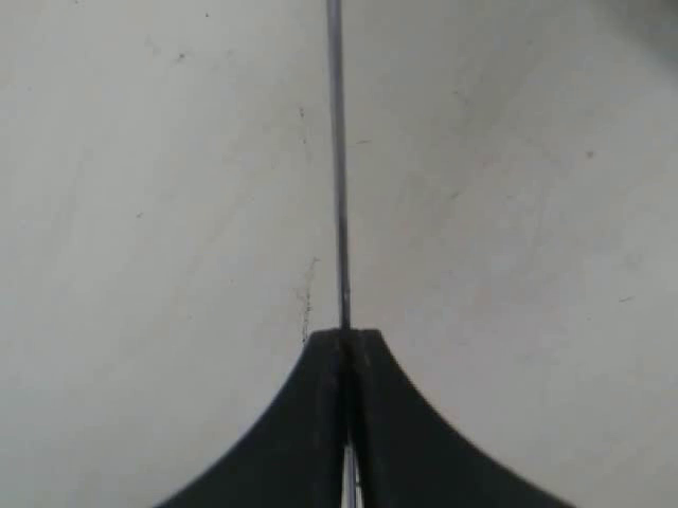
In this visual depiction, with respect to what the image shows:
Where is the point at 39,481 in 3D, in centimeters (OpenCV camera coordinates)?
(-20.2, 17.0, 35.7)

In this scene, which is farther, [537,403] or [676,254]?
[537,403]

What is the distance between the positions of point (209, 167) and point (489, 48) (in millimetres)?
135

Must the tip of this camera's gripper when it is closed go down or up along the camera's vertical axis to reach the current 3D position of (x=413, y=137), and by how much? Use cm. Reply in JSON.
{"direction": "up", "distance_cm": 7.2}

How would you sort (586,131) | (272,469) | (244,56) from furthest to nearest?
1. (244,56)
2. (586,131)
3. (272,469)

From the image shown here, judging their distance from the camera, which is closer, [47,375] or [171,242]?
[171,242]

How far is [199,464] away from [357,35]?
0.258 metres

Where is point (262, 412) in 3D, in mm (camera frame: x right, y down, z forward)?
(-42, 101, 291)

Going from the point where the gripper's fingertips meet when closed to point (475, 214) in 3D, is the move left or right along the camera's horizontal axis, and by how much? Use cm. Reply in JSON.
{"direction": "right", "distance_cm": 5.8}

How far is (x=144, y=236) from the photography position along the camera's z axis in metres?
0.272

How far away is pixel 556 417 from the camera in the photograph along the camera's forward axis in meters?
0.247

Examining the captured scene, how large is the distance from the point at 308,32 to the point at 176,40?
0.202ft

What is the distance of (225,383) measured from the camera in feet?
0.952

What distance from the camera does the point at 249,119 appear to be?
0.237 meters

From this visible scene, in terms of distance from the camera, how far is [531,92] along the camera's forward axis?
20.5 cm

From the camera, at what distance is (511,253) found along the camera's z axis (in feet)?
0.746

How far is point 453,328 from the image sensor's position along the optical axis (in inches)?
9.67

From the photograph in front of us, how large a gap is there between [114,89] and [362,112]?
120 mm

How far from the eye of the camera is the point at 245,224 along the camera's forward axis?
25.5 cm

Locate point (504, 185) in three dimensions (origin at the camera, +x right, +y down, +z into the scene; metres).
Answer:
(0.070, -0.019, 0.219)

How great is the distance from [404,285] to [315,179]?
0.065 metres

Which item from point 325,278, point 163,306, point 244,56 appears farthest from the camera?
point 163,306

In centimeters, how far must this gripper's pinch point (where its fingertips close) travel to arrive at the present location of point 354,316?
13.8

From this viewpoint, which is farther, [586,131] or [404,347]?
[404,347]

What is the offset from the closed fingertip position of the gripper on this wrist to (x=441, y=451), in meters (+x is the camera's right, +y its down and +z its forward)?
(0.012, -0.002, -0.049)

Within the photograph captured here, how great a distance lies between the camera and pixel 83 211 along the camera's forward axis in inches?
10.87

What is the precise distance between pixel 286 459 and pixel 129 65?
0.223 m
